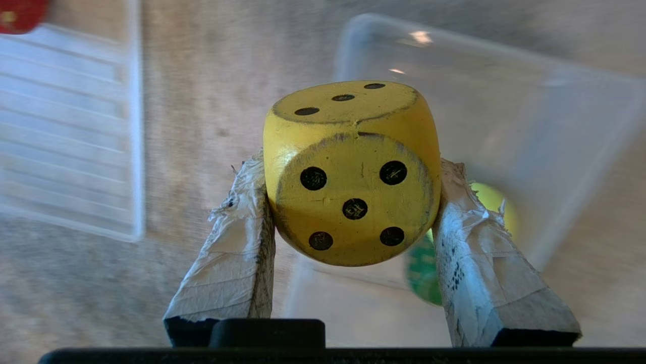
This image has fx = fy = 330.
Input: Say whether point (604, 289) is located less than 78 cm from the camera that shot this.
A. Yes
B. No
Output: A
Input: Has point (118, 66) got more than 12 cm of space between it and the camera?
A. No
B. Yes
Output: B
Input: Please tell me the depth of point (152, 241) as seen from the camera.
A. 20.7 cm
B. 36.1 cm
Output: B
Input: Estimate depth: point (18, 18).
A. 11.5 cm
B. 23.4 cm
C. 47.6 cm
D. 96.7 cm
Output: B
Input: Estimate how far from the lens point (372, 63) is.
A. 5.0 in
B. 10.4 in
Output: B
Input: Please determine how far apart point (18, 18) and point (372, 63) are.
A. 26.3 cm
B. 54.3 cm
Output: A
